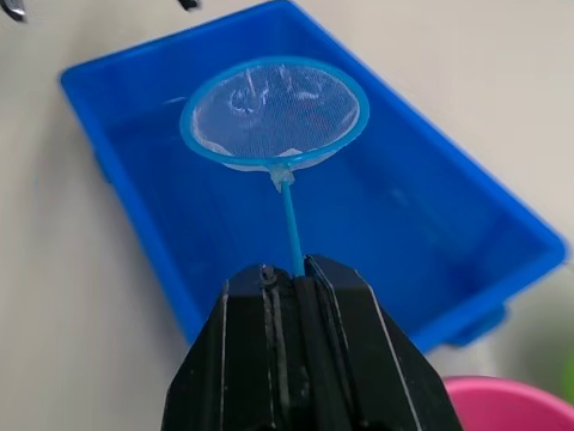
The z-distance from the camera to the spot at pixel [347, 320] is 6.5 cm.
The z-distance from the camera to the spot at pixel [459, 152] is 27.3 cm.
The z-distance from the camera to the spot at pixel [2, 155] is 38.0 cm.
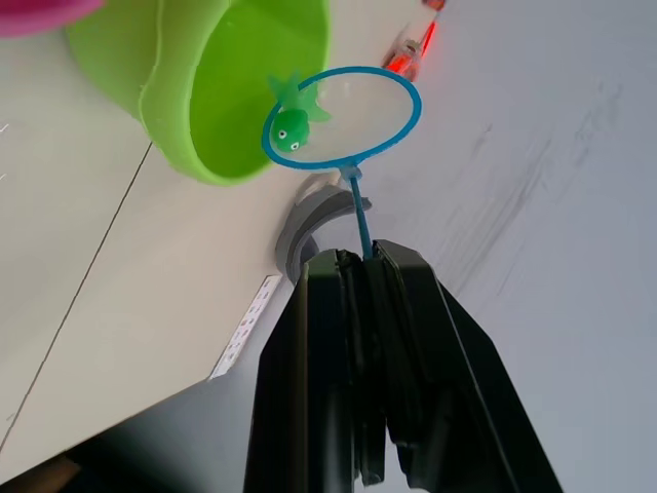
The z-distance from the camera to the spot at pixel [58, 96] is 20.7 cm.
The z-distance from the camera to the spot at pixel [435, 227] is 63.7 cm.
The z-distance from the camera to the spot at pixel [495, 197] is 61.0 cm.
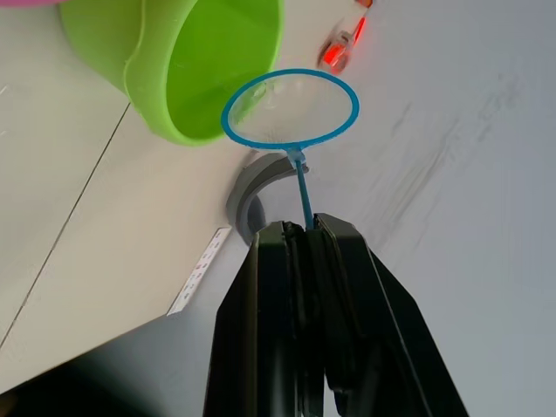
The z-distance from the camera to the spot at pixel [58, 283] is 34.1 cm.
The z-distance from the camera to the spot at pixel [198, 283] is 73.6 cm.
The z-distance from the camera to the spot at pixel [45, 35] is 19.7 cm.
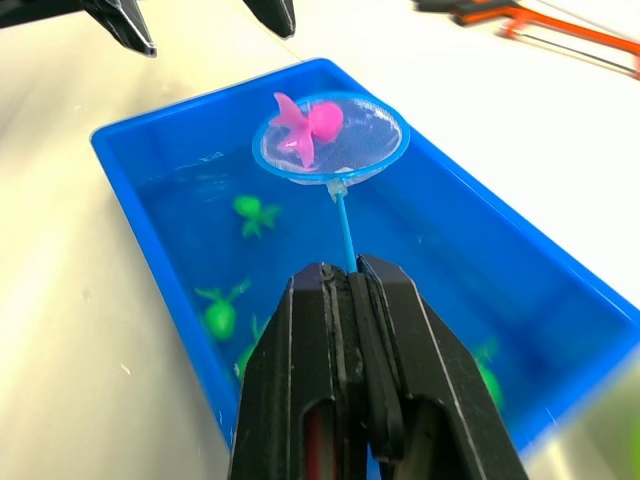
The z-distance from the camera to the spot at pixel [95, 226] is 30.5 cm.
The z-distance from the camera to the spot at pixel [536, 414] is 15.4 cm.
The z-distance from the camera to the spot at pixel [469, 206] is 23.4 cm.
